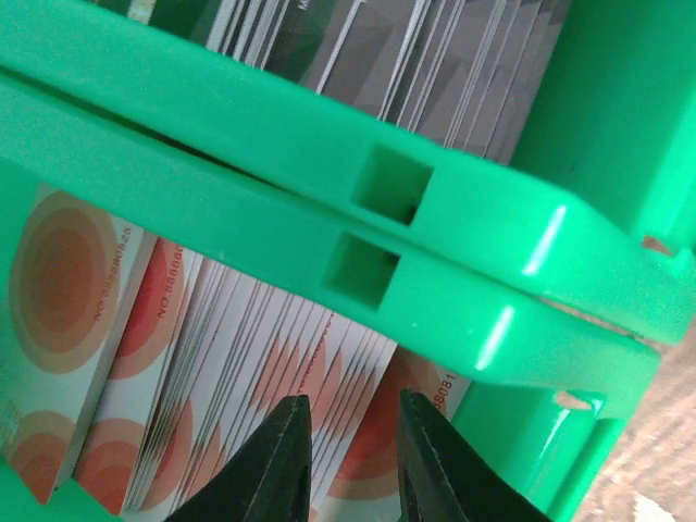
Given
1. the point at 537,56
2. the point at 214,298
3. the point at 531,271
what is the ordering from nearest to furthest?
the point at 531,271, the point at 537,56, the point at 214,298

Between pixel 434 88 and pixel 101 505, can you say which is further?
pixel 101 505

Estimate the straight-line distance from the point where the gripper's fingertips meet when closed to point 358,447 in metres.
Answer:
0.033

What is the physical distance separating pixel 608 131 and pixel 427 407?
0.060 metres

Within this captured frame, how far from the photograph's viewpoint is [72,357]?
0.144m

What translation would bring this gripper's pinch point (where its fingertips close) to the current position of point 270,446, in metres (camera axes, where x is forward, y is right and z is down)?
(-0.026, -0.014, -0.005)

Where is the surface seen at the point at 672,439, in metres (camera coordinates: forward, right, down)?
(0.112, 0.085, 0.046)

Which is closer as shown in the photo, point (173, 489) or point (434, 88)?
point (434, 88)

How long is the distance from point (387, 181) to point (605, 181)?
47mm

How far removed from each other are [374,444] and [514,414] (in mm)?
52

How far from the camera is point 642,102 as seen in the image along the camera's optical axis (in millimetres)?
68

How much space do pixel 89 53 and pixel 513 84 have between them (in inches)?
3.96

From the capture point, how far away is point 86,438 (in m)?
0.149

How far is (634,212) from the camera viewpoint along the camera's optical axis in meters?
0.066

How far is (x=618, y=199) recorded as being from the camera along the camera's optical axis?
0.225 ft

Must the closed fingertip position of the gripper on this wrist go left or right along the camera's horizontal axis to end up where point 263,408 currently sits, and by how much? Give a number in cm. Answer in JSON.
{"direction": "left", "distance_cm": 2.7}

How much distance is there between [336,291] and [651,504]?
0.122 metres

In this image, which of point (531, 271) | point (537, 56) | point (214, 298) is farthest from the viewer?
point (214, 298)

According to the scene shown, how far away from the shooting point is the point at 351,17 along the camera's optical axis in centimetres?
12.0

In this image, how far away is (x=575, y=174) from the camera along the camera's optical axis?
0.251ft

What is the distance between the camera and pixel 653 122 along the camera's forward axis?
0.217 feet

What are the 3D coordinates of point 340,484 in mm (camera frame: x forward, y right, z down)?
(125, -3, 65)

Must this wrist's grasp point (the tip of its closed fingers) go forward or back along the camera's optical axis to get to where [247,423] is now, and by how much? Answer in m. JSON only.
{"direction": "forward", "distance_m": 0.035}

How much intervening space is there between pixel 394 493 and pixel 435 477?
66 millimetres

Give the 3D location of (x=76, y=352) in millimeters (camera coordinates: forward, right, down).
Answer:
(143, -94, 30)

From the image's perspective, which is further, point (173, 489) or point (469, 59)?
point (173, 489)

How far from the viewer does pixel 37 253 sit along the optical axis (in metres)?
0.144
